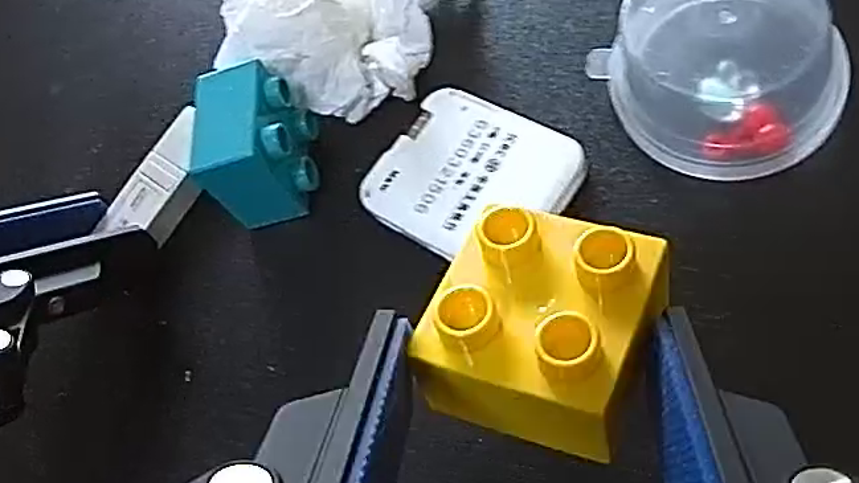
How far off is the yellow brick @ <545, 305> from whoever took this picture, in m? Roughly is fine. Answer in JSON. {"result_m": 0.12}
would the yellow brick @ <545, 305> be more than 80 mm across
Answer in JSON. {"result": false}
